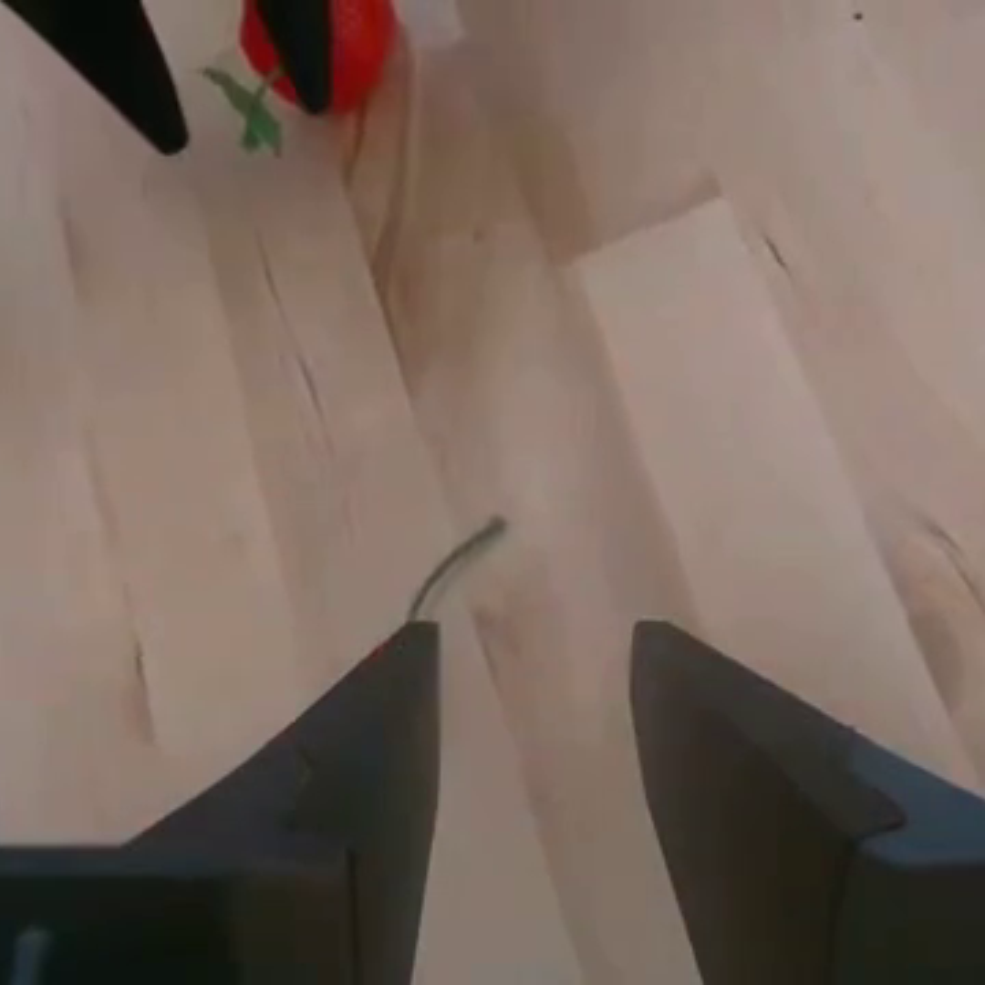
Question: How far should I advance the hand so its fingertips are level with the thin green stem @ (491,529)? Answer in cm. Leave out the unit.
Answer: 11.2

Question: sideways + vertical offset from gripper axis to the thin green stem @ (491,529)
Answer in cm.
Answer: left 0.4, down 3.0

